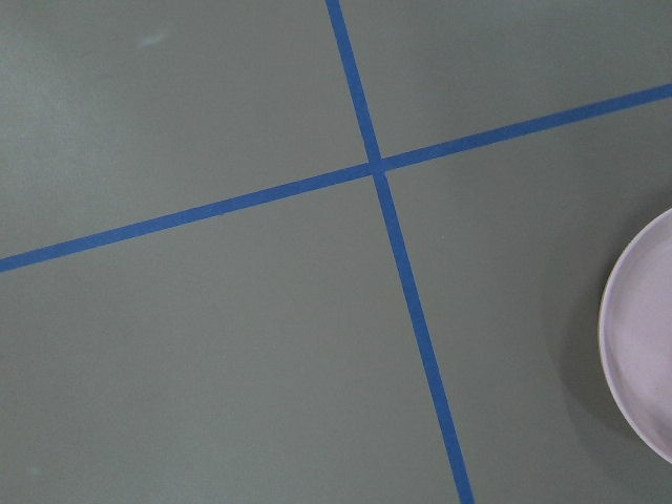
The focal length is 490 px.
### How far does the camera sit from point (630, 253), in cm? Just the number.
33

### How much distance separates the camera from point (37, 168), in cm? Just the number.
37

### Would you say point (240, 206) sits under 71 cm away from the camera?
Yep.

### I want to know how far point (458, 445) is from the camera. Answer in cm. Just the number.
35

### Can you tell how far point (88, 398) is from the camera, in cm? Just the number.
36

